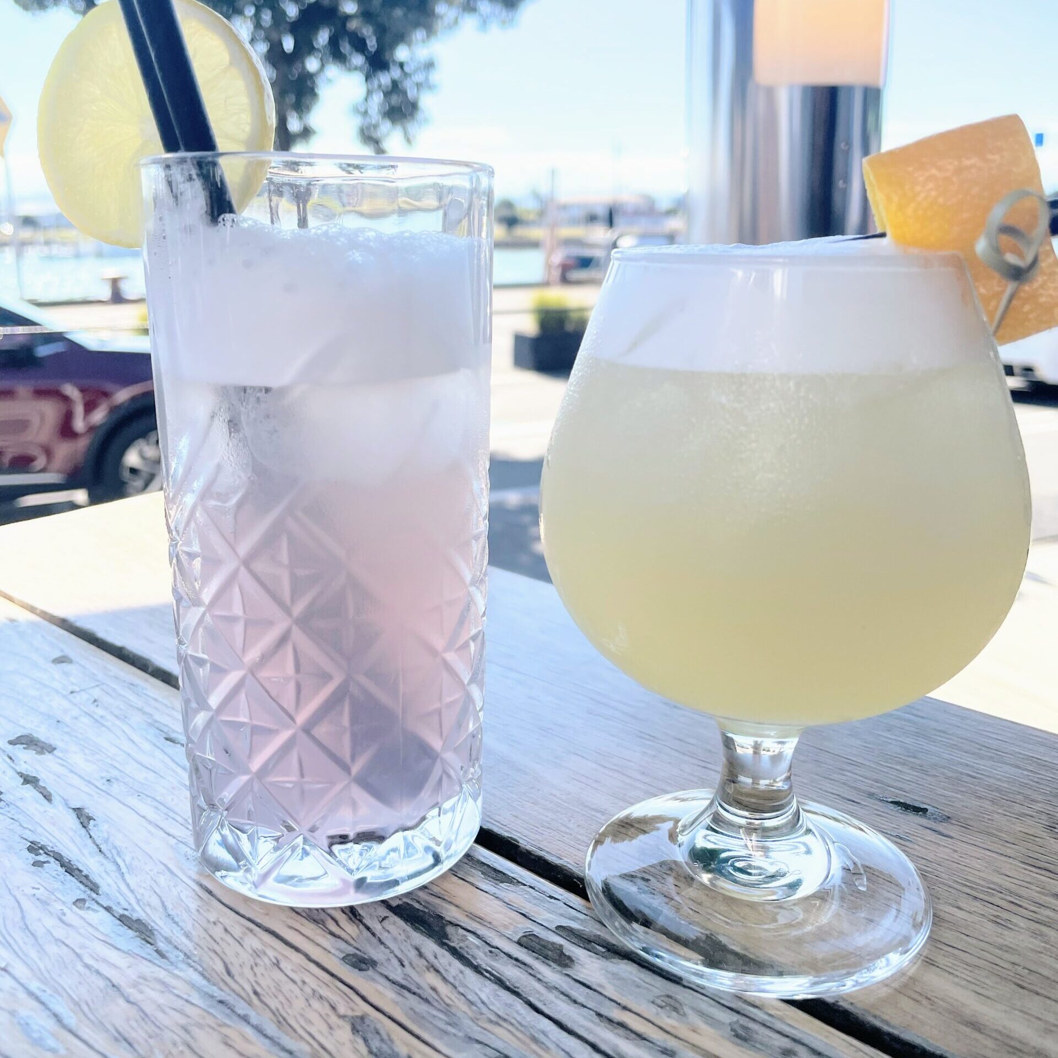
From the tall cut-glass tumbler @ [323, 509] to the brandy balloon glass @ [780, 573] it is 9.2 cm.
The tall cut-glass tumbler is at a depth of 33.0 cm.
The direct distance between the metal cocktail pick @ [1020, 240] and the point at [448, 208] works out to 11.6 cm.
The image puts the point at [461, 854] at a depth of 34.9 cm.
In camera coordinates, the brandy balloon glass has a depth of 31.1 cm.
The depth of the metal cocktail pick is 32.8 cm.
